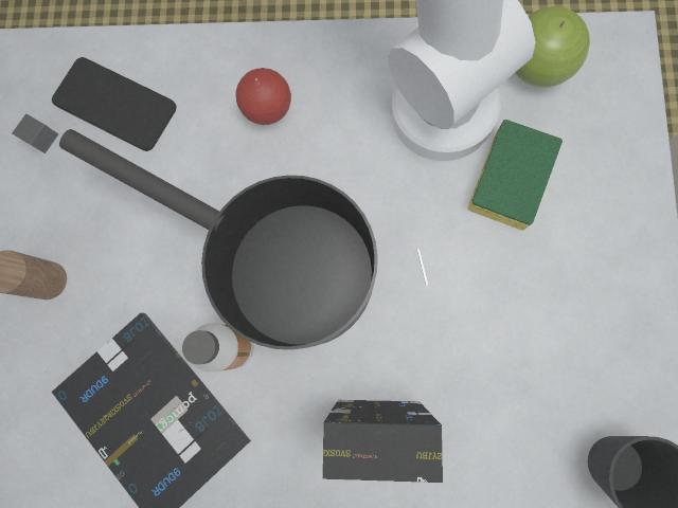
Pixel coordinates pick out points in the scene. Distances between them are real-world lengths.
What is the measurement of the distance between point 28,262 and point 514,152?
530 mm

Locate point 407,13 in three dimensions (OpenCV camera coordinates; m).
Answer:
(0.179, -0.632, 1.350)

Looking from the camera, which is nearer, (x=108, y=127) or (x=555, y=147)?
(x=555, y=147)

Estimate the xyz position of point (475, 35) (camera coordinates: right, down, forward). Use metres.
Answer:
(0.112, -0.180, 0.423)

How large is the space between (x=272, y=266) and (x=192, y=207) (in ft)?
0.400

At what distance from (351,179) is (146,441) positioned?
366 mm

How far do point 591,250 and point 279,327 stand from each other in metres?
0.357

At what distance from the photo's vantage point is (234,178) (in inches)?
24.09

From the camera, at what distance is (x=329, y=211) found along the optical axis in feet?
1.946

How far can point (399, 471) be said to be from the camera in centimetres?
37.6

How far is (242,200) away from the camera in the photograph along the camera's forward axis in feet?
1.707

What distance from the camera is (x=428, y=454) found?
1.238ft

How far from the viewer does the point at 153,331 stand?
571mm

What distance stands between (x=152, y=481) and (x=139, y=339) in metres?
0.150

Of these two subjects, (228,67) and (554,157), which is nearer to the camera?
(554,157)

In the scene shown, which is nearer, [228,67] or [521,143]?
[521,143]

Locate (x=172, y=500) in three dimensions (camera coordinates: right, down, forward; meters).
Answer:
(-0.174, 0.257, 0.538)

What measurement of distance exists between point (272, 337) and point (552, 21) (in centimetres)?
45.0

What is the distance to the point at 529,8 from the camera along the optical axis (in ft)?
4.367

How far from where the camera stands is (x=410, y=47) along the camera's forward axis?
456mm

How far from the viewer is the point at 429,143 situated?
1.866 feet
